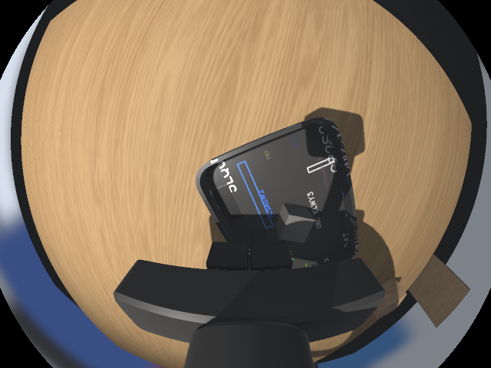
Could you estimate how far the cube @ (389, 297) is from the fingertips of the gripper?
A. 20.5 cm
B. 60.5 cm
C. 42.1 cm
D. 29.4 cm
D
Would the tool's pointing direction hit within 3.5 cm of the tray @ (289, 179)?
A. Yes
B. No
B
what's the side-to-side gap from the fingers to the cube @ (294, 223)
A. right: 3.5 cm
B. left: 3.5 cm
A
Tell me whether point (101, 201) is left or right of the end effector.
A. left
B. right
A
What's the left-right and up-down distance between where the gripper is pointing and point (426, 147)?
A. right: 24.6 cm, up: 9.3 cm
B. left: 24.6 cm, up: 9.3 cm
C. right: 24.6 cm, down: 9.3 cm
D. left: 24.6 cm, down: 9.3 cm
A
In which direction and by how much should the end effector translate sideways to align with point (125, 179)?
A. right: 13.0 cm
B. left: 13.0 cm
B
